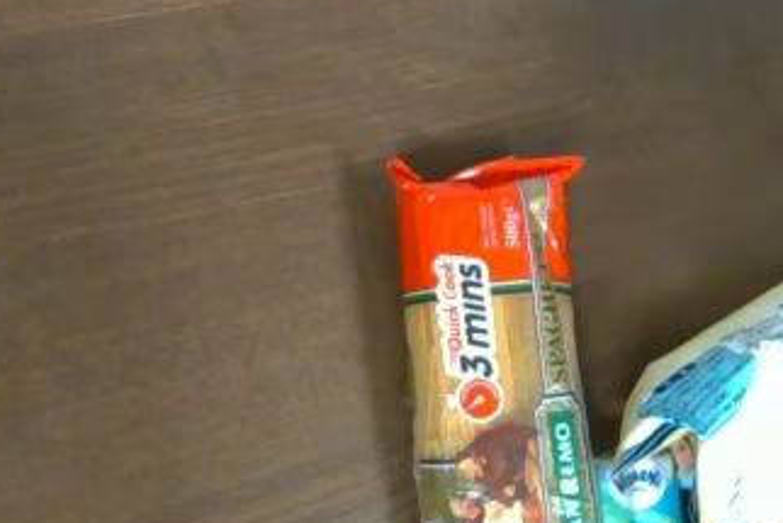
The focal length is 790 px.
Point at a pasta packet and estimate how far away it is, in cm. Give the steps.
Position in the image: (504, 460)
Opposite edges: (417, 454), (586, 438)
Apparent span = sqrt((586 - 417)**2 + (454 - 438)**2) = 170 px
True span ~ 7.8 cm
Depth = focal length * true span / apparent span = 790 * 7.8 / 170 = 36.2 cm
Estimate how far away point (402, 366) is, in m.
0.390
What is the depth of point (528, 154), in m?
0.421
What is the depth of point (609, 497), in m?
0.365
